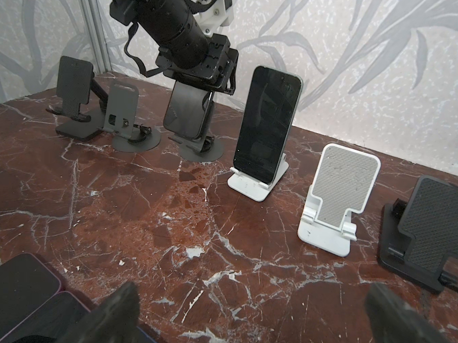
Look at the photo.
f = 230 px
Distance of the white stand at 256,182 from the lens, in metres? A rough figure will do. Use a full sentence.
The white stand at 256,182 lies at roughly 0.36 m from the camera.
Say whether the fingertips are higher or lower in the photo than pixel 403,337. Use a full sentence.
In the photo, the fingertips appear higher than pixel 403,337.
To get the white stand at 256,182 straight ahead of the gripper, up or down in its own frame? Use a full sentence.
To aim directly at the white stand at 256,182, the end effector must shift, in its own frame, down.
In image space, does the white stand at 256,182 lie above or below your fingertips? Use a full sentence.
In the 2D image, the white stand at 256,182 is above the fingertips.
